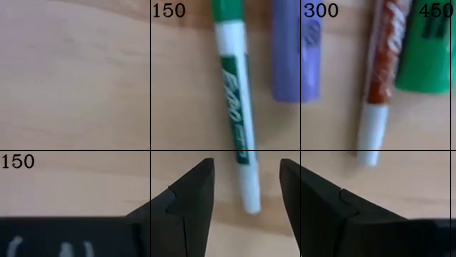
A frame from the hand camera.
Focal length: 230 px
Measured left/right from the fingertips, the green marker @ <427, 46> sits 65mm to the right.
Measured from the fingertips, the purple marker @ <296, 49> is 57mm away.
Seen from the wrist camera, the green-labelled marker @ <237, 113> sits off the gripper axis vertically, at 28mm up.
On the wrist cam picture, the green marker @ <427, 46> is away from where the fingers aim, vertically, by 56mm up.
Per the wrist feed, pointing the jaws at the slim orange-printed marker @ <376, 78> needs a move up.
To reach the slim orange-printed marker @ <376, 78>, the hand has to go right.
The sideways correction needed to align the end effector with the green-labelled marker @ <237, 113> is 7mm to the left.
